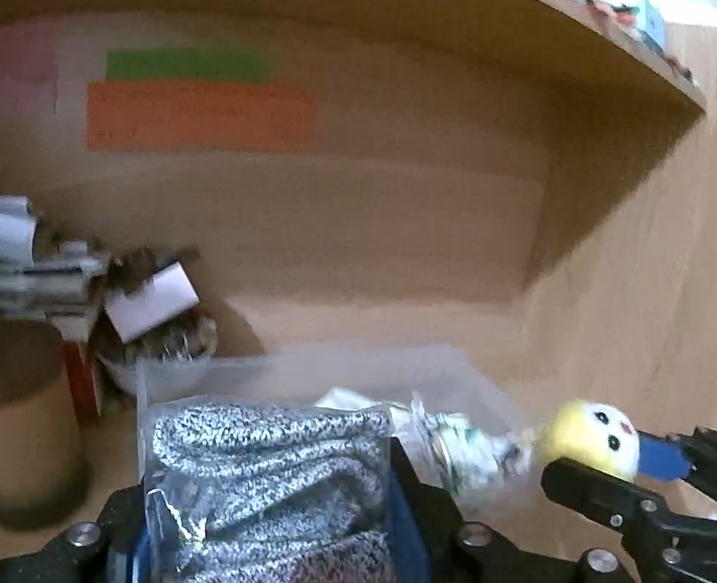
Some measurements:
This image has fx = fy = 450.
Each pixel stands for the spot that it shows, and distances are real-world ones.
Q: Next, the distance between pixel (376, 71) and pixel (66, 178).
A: 30.1 cm
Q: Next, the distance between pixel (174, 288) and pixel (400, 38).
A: 31.9 cm
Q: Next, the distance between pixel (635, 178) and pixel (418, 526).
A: 47.1 cm
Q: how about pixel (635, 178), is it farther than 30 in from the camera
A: nope
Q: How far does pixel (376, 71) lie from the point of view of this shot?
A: 39.7 cm
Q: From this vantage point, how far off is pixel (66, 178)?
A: 31.5 cm
